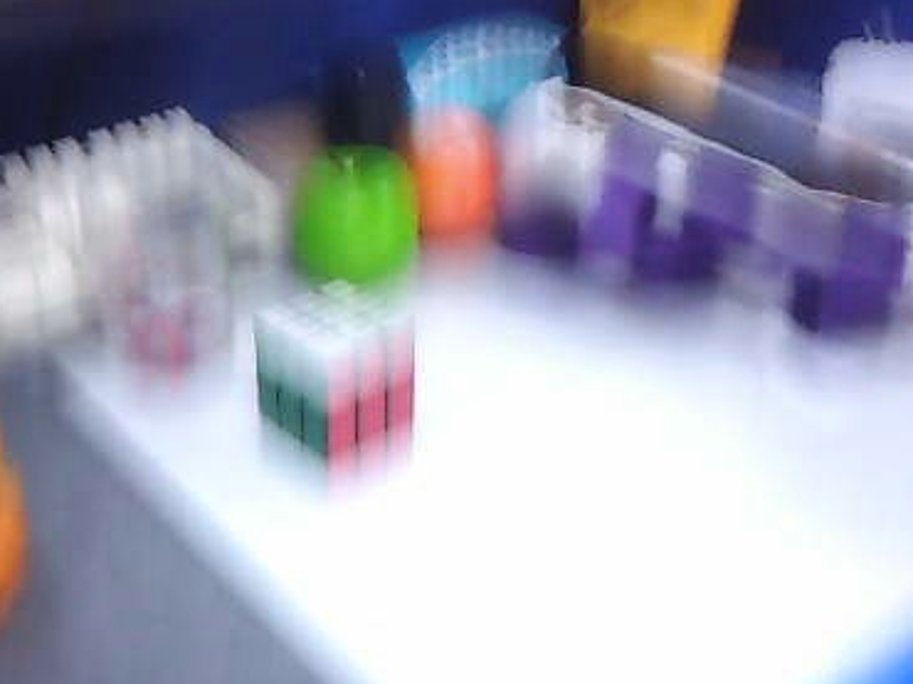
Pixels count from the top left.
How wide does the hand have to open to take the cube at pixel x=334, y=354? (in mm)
Approx. 77 mm
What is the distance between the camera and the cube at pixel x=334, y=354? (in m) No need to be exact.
Approx. 0.51 m
